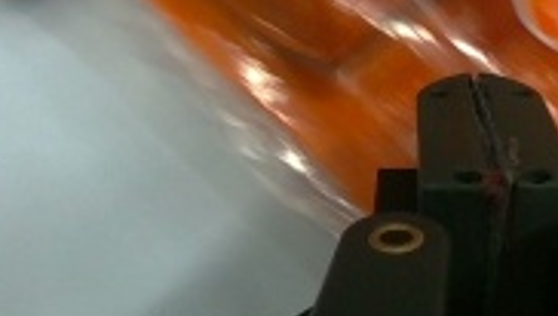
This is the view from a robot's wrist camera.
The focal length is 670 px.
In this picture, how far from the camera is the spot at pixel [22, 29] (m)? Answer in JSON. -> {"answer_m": 0.143}
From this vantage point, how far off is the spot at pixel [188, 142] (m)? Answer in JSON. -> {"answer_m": 0.131}
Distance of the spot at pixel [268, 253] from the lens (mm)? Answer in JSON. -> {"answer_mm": 123}
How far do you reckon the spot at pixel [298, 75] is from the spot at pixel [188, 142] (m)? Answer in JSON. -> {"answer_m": 0.027}
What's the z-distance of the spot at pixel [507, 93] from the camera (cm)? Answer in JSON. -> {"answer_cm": 9.4}
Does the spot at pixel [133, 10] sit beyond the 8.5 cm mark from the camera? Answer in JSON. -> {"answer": true}
